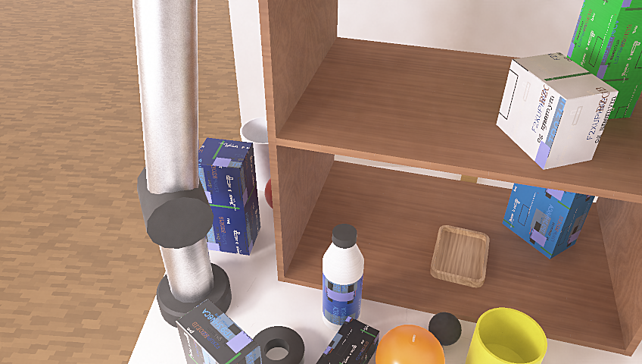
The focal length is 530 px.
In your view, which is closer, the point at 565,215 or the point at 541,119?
the point at 541,119

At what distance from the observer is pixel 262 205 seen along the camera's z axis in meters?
0.930

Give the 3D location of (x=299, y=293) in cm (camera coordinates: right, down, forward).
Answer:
(-3.2, 16.2, 77.9)

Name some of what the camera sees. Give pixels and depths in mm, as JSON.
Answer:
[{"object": "tray", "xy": [460, 256], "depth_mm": 818}, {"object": "bottle", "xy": [342, 277], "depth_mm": 658}, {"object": "box", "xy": [230, 194], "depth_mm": 763}]

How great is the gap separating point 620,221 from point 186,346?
2.101 ft

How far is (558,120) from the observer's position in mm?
549

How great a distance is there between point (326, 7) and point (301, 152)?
210mm

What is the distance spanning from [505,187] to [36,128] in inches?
82.67

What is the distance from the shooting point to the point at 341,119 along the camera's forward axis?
2.191 feet

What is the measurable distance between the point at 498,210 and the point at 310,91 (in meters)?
0.404

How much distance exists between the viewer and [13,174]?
6.807 feet

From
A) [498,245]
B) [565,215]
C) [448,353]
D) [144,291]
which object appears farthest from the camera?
[144,291]

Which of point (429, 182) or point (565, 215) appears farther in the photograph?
point (429, 182)

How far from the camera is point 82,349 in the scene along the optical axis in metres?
1.464

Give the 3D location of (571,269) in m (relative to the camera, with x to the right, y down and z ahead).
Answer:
(0.377, 0.132, 0.803)

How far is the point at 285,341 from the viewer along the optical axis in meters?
0.692

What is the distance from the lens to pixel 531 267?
31.73 inches

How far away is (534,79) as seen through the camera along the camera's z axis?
57.3 cm
